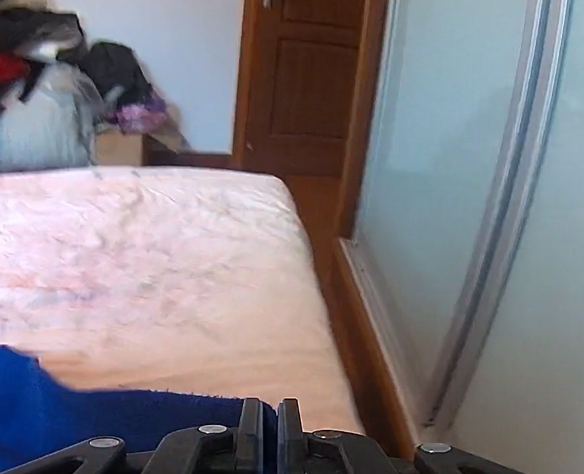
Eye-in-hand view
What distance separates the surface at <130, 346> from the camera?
42.8 cm
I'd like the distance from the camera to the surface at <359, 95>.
138.2 cm
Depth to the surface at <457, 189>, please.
84.8 cm
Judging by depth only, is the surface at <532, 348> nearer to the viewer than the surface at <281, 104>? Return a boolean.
true
